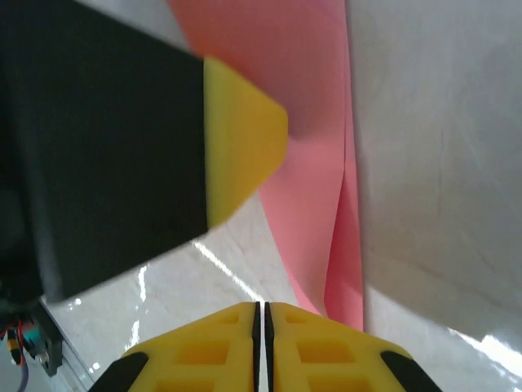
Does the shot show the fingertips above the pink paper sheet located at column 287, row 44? No.
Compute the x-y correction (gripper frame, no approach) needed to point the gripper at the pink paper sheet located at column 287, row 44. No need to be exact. Right 1 cm / up 7 cm.
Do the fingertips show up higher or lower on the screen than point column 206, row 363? Higher.
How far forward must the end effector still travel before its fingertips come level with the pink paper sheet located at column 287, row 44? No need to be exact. Approximately 4 cm.
